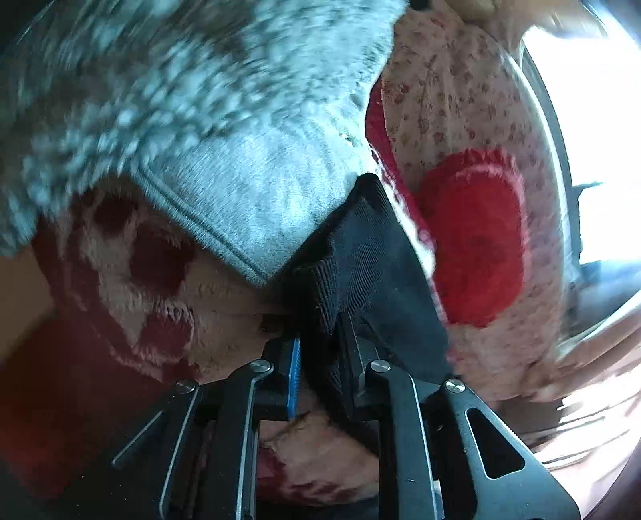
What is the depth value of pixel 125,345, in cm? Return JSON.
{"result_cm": 8.4}
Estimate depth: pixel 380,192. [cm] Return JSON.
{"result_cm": 16.2}
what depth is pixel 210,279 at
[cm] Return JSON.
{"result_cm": 10.1}
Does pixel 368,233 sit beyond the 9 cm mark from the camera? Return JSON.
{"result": true}
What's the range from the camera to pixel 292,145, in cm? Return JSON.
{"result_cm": 12.5}
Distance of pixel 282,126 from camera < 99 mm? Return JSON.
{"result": false}
